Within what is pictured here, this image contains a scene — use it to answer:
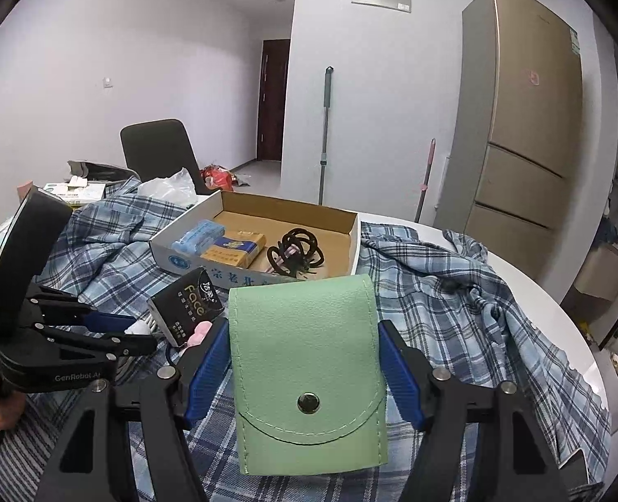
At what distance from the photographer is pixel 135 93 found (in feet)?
4.407

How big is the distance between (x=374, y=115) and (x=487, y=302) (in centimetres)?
124.3

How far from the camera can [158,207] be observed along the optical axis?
0.358m

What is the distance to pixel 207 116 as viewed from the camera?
96.49 inches

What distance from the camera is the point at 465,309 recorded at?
0.261 meters

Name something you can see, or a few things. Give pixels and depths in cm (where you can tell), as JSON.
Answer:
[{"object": "tall fridge", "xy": [521, 126]}, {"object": "mop handle", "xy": [325, 138], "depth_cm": 128.6}, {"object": "green snap pouch", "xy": [306, 353], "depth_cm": 10.4}, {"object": "dark chair", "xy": [158, 151], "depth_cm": 84.1}]

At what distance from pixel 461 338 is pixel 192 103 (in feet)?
9.321

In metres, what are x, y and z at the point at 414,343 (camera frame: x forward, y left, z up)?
(0.222, -0.104, -0.090)

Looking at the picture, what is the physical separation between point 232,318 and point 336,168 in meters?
1.367

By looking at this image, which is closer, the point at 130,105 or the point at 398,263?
the point at 398,263

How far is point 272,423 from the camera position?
9.0 cm

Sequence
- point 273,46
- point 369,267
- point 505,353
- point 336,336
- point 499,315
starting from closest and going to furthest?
point 336,336
point 505,353
point 499,315
point 369,267
point 273,46

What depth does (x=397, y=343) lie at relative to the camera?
0.306 ft

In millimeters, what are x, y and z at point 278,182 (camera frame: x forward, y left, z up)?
(3160, 393, 882)

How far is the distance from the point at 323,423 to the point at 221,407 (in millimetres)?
106

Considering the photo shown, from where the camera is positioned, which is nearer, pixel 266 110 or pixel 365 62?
pixel 365 62

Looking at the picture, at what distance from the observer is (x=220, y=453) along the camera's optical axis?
122mm

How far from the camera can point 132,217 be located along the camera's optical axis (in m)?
0.322
